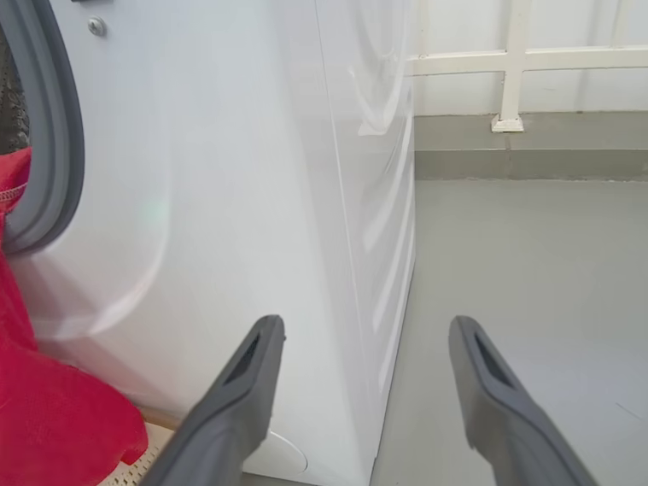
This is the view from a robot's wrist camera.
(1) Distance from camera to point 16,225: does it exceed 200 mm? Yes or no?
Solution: yes
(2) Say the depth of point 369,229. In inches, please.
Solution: Looks like 14.1 in.
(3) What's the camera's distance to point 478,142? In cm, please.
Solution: I'd estimate 100.4 cm.
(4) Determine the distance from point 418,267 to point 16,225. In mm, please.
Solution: The distance is about 579 mm.
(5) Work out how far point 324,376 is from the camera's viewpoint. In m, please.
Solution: The depth is 0.297 m.
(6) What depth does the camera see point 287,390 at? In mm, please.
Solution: I'd say 317 mm.
